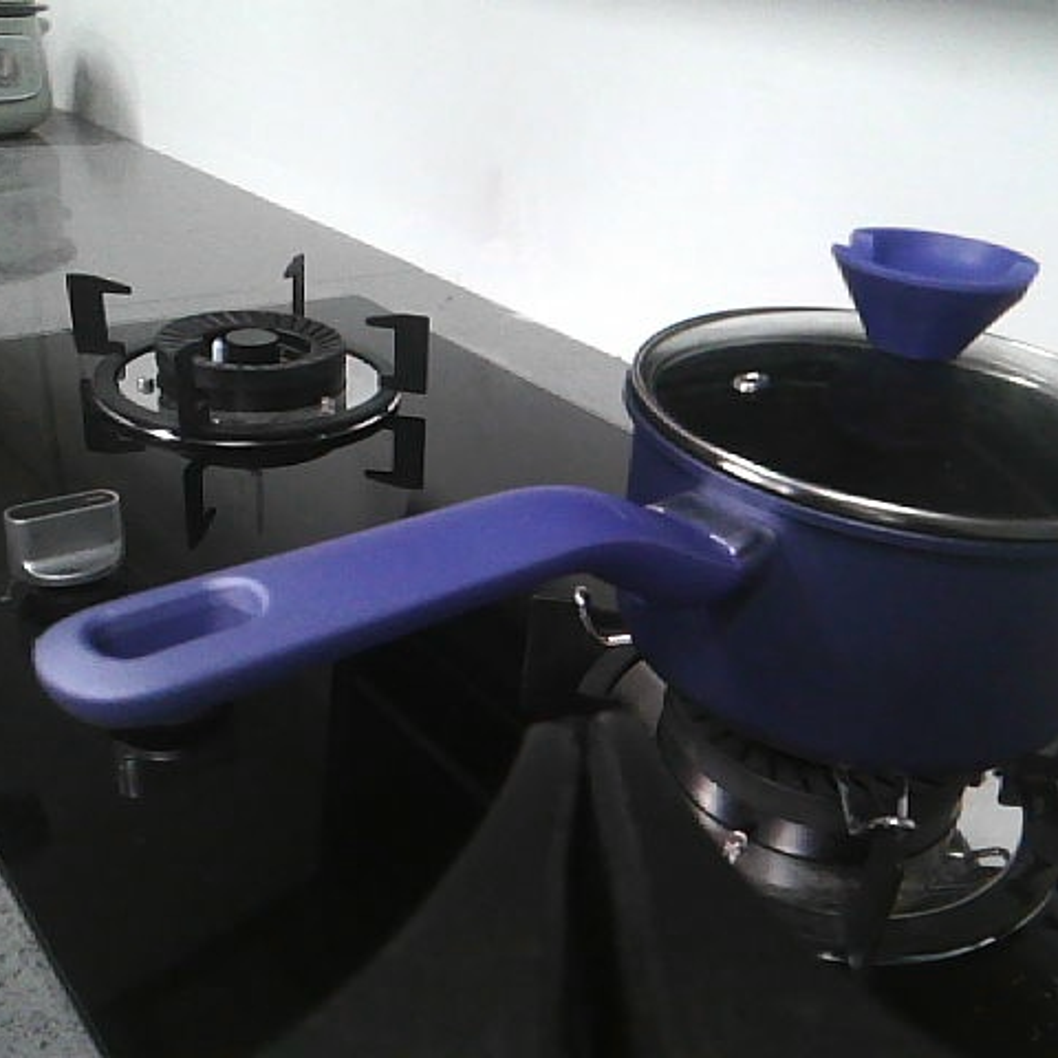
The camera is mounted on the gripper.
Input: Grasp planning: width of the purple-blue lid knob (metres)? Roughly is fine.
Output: 0.04 m
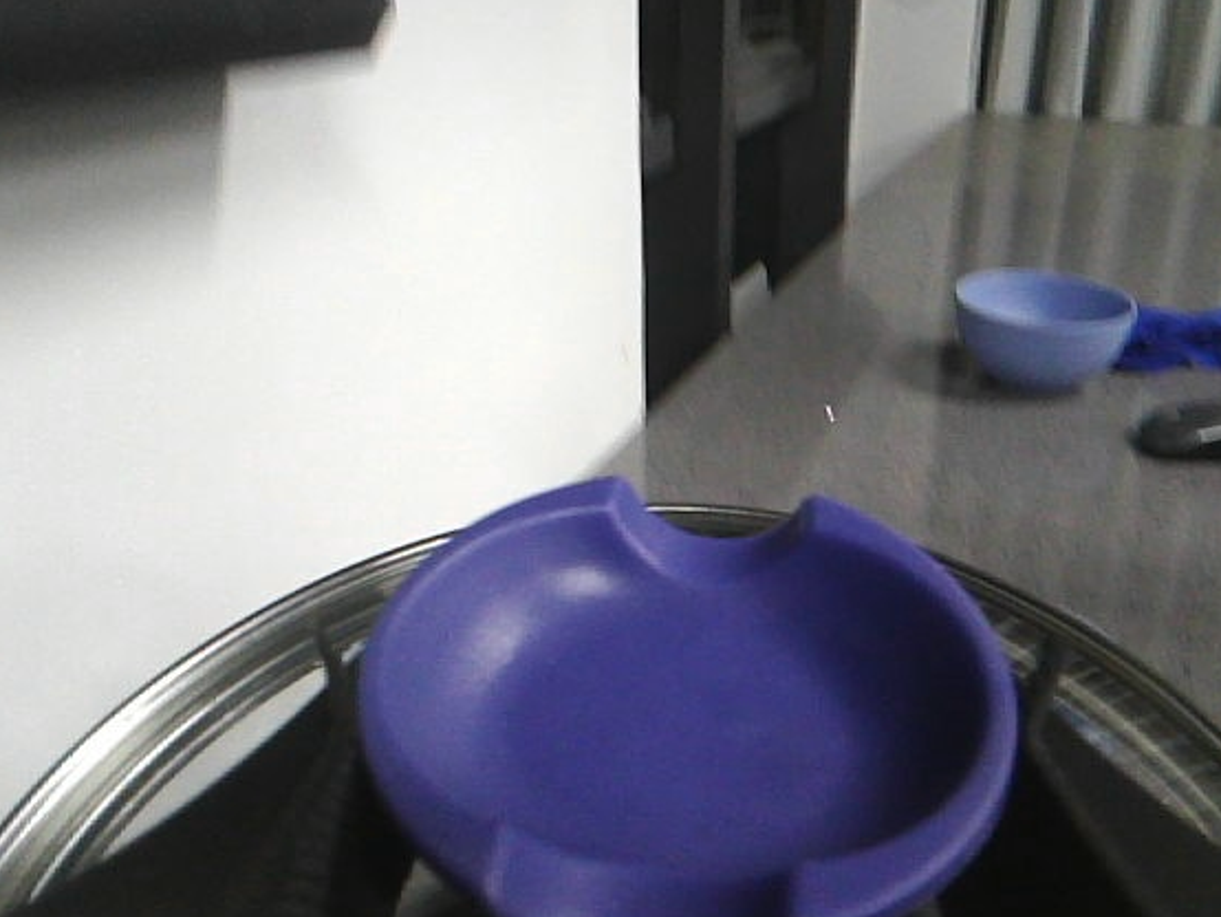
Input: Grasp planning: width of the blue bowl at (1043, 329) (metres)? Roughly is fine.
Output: 0.13 m
